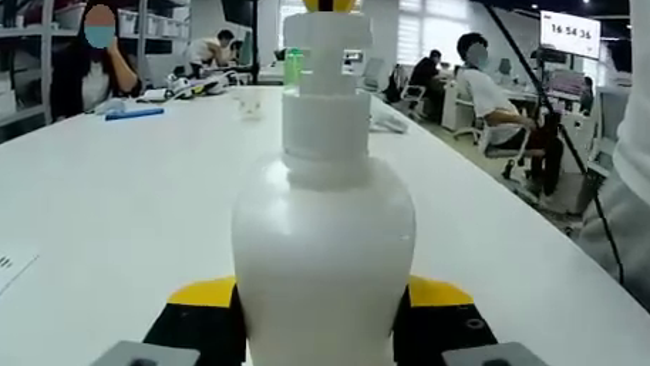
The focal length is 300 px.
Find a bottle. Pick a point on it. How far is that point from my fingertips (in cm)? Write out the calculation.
Where the fingertips would meet: pixel (314, 267), depth ≈ 12.4 cm
Bottle: pixel (322, 214), depth ≈ 8.6 cm
Ahead = object depth − fingertip depth = 8.6 − 12.4 = -3.8 cm
Right of the fingertips ≈ 0.3 cm
Down from the fingertips ≈ -3.2 cm
Total distance = √(ahead² + right² + down²) = √((-3.8)² + 0.3² + (-3.2)²) = 5.0 cm
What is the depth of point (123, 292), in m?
0.183
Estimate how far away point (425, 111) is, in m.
4.902
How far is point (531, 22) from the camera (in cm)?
525.3
